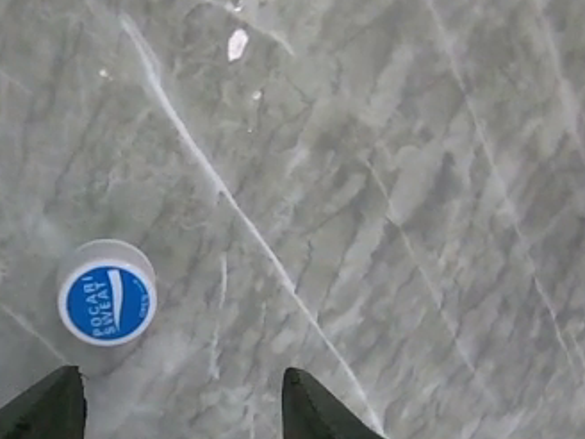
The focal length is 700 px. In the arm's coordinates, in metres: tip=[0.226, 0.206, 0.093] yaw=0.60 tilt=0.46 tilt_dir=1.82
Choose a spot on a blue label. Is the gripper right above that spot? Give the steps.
Blue label: pixel (109, 300)
Where the gripper would land: (149, 259)
Error right in the picture ≈ -0.013 m
Error up in the picture ≈ -0.010 m
Picture right, in the arm's axes = (cos(yaw), sin(yaw)) = (cos(0.60), sin(0.60)) = (0.825, 0.565)
Picture up, in the arm's axes = (-sin(yaw), cos(yaw)) = (-0.565, 0.825)
Move = error right × picture right + error up × picture up = -0.013 × (0.825, 0.565) + (-0.010) × (-0.565, 0.825) = (-0.005, -0.016) m
Goal = tip + move = (0.226, 0.206) + (-0.005, -0.016) = (0.221, 0.190) m
Distance to move = √((-0.005)² + (-0.016)²) = 0.017 m
Lined up (within 0.02 m)? 0.017 < 0.02, so yes
